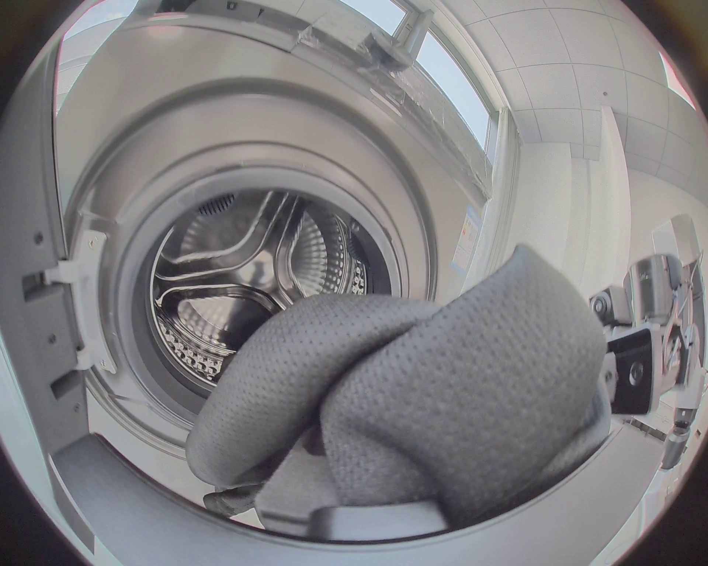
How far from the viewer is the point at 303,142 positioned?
0.139 m

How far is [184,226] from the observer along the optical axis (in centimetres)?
30.7

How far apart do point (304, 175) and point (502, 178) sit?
2246mm

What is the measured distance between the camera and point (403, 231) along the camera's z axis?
0.734 ft

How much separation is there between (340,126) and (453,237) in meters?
0.220

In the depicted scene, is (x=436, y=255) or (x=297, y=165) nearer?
(x=297, y=165)

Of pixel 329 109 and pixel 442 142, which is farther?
pixel 442 142

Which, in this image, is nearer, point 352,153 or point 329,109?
point 329,109

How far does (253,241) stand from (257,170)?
291 mm

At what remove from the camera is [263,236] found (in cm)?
38.7

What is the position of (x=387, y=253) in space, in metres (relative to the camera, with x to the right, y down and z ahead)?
(0.037, -0.033, 0.212)

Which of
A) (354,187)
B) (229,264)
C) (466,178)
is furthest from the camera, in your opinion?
(229,264)

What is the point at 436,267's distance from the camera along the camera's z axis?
0.883ft

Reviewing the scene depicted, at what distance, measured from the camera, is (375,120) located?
0.152 meters

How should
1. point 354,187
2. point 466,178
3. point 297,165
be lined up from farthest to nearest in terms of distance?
1. point 466,178
2. point 354,187
3. point 297,165

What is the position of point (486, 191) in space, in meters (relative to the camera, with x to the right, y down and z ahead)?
(0.234, -0.161, 0.275)

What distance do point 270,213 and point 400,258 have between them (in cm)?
31.1

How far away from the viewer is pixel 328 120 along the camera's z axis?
5.46 inches

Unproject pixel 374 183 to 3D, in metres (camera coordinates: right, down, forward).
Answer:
(0.021, -0.103, 0.185)

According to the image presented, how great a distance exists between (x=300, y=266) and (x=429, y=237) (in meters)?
0.329

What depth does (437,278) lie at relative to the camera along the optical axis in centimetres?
27.7

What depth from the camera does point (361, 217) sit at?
18.3 cm

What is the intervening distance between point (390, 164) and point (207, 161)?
170mm
